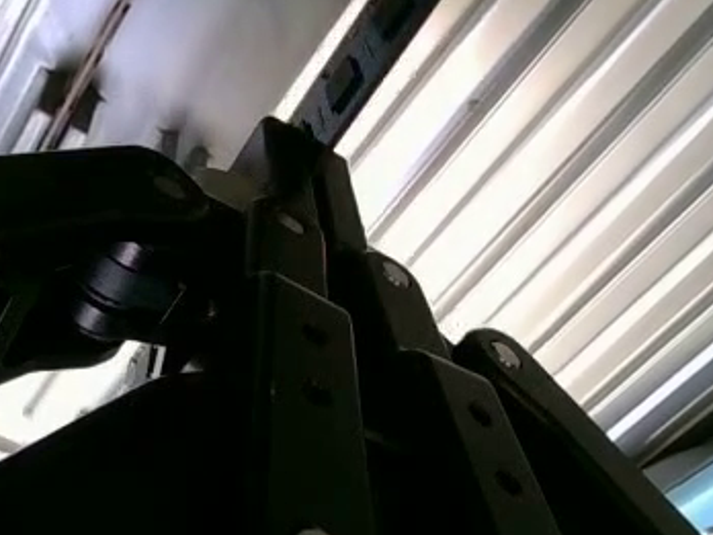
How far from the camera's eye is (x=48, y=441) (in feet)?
0.238

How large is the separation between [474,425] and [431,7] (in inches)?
2.98

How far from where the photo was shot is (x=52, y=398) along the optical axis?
0.938ft

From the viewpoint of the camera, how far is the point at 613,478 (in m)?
0.104

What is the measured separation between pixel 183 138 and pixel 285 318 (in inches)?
5.87

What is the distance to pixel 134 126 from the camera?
222 millimetres

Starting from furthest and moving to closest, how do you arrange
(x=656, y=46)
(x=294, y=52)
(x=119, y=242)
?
(x=656, y=46)
(x=294, y=52)
(x=119, y=242)

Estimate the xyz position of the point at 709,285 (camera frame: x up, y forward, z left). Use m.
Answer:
(-0.006, 0.300, -0.122)

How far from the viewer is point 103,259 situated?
101mm

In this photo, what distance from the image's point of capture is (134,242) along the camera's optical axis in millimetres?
101

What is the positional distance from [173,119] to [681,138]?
0.511ft

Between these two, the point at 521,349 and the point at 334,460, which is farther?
the point at 521,349

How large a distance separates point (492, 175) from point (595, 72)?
1.66 inches

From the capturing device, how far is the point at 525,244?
0.276m

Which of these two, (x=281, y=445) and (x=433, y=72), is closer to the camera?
(x=281, y=445)

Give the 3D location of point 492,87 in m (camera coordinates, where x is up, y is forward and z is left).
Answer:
(0.053, 0.241, -0.039)

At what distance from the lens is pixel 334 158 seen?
0.150 m

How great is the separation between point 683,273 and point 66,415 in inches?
8.80

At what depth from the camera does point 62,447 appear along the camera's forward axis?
0.073 m

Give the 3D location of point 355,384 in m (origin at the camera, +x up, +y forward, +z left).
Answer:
(-0.012, 0.088, 0.000)

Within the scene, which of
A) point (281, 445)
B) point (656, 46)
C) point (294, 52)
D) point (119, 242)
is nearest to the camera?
point (281, 445)

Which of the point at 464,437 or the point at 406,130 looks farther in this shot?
the point at 406,130

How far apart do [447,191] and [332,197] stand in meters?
0.127
